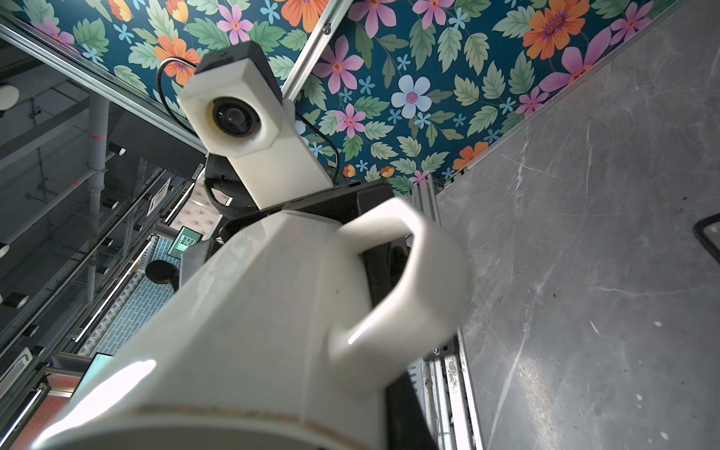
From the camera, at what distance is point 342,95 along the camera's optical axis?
550mm

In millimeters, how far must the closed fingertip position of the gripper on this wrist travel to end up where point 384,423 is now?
34

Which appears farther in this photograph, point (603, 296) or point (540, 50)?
point (540, 50)

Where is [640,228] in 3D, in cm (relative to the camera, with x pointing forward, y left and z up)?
(29.7, -31.1, -1.3)

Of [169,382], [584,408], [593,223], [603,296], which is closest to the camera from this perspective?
[169,382]

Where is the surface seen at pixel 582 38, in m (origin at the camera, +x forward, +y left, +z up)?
(0.468, -0.381, 0.312)

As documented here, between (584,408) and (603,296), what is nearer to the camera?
(584,408)

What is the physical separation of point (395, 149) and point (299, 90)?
0.835ft

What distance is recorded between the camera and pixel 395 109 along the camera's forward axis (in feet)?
1.866

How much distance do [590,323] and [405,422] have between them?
346 mm

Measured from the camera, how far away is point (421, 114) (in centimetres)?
57.7

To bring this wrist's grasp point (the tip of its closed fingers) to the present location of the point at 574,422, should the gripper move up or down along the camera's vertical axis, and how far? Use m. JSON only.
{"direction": "down", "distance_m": 0.157}

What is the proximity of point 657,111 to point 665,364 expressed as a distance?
0.298 metres

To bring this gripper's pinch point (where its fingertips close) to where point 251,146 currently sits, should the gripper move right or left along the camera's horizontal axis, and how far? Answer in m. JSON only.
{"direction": "left", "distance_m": 0.066}

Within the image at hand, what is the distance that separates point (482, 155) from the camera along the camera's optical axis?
586 millimetres

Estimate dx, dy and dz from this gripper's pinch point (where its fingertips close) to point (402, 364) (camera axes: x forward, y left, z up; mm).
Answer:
(-39, -7, 20)

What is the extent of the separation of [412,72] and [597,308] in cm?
47.5

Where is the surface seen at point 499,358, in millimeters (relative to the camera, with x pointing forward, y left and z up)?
(355, -172, -187)

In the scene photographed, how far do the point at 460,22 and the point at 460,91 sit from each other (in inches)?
4.65

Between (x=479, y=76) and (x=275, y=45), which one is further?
(x=479, y=76)

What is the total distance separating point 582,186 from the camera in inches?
14.54

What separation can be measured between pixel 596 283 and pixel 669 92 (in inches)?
10.36

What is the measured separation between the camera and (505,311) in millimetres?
376

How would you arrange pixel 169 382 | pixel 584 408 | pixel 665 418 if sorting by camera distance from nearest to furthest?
pixel 169 382 < pixel 665 418 < pixel 584 408

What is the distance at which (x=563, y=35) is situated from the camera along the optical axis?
0.466m

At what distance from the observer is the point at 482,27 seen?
0.463 meters

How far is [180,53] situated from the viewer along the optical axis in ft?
1.631
